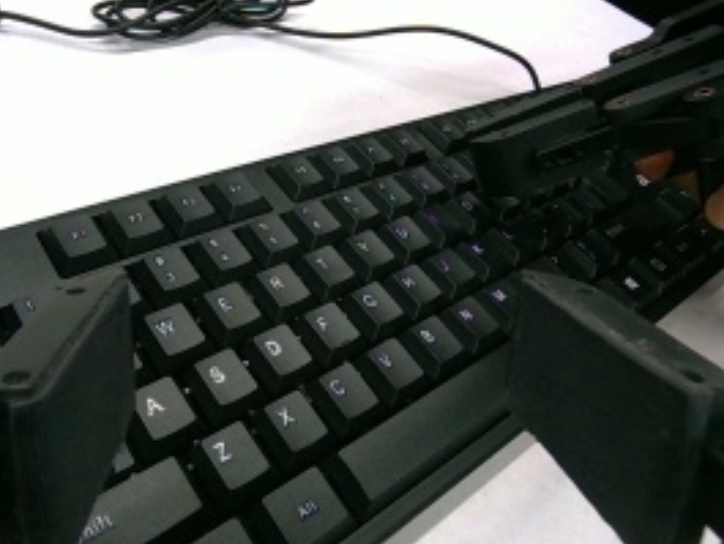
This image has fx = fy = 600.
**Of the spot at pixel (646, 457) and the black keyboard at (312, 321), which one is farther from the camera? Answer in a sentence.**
That's the black keyboard at (312, 321).

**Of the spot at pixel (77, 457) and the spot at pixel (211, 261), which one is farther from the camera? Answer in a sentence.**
That's the spot at pixel (211, 261).

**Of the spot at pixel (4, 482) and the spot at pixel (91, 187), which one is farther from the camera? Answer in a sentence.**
That's the spot at pixel (91, 187).

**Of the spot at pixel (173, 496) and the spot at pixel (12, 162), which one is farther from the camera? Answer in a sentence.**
That's the spot at pixel (12, 162).

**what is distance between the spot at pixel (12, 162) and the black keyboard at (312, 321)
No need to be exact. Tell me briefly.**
About 128 mm, straight-line.

